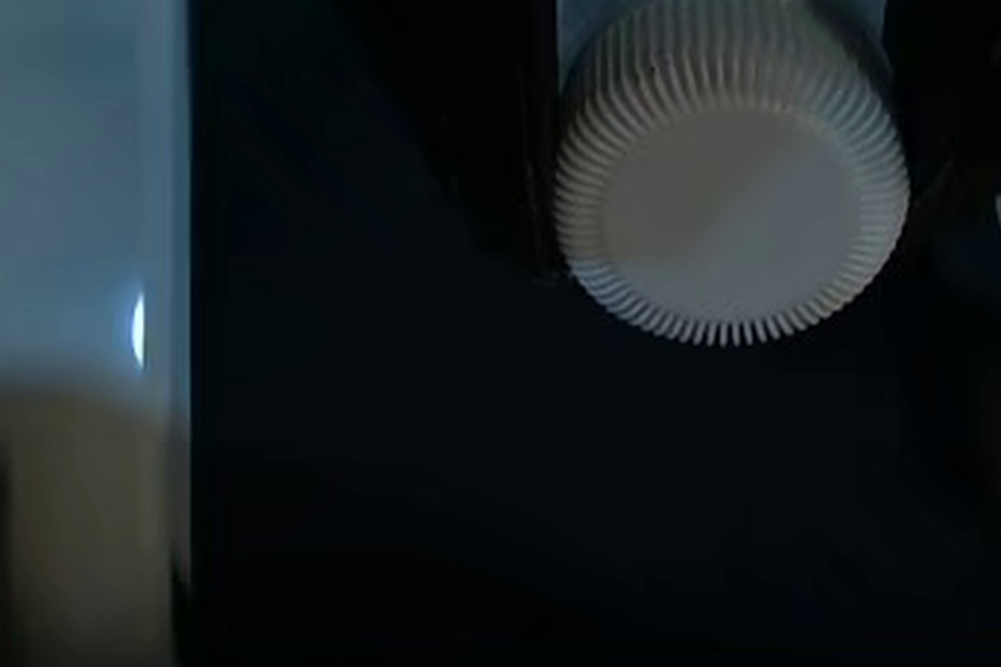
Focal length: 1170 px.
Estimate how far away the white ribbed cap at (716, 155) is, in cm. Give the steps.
True size ~ 2.5 cm
Edge pixels: (557, 155), (902, 155)
Apparent size = 902 - 557 = 345 px
Distance from the camera = focal length * true size / apparent size = 1170 * 2.5 / 345 = 8.5 cm
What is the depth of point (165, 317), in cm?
59.3
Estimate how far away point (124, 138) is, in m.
0.597
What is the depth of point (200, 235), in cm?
59.7
